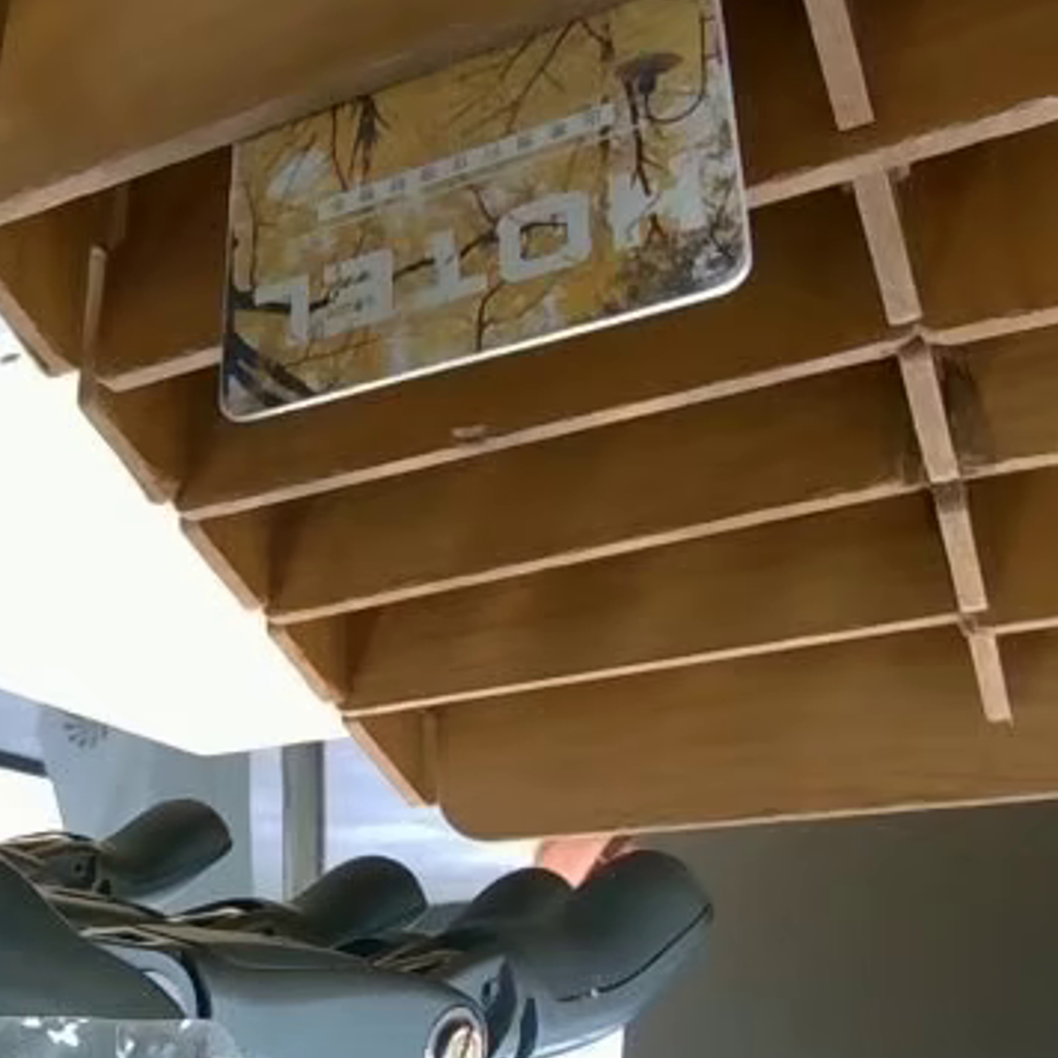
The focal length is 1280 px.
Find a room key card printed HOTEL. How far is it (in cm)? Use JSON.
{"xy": [485, 212], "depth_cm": 12.1}
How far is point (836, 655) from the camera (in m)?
0.206
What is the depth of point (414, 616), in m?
0.216
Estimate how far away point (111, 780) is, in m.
1.557
